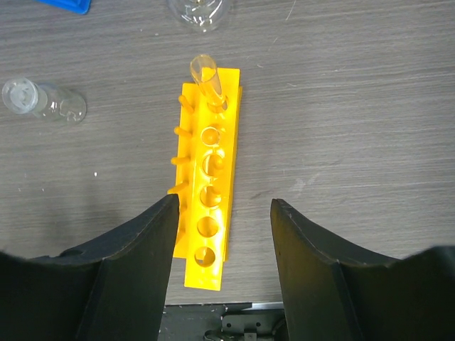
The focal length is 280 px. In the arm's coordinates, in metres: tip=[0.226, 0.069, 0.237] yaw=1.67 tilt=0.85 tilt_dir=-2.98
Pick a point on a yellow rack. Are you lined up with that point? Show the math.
Yellow rack: at (210, 192)
Where the gripper would land if it went straight down: (238, 178)
Gap right in the picture ≈ -0.026 m
Gap up in the picture ≈ -0.008 m
Picture right, in the arm's axes = (cos(yaw), sin(yaw)) = (cos(1.67), sin(1.67)) = (-0.099, 0.995)
Picture up, in the arm's axes = (-sin(yaw), cos(yaw)) = (-0.995, -0.099)
Move = gap right × picture right + gap up × picture up = -0.026 × (-0.099, 0.995) + (-0.008) × (-0.995, -0.099) = (0.011, -0.025) m
Goal = tip + move = (0.226, 0.069) + (0.011, -0.025) = (0.237, 0.044) m
Distance to move = √(0.011² + (-0.025)²) = 0.027 m
Lined up (within 0.02 m)? 0.027 ≥ 0.02, so no
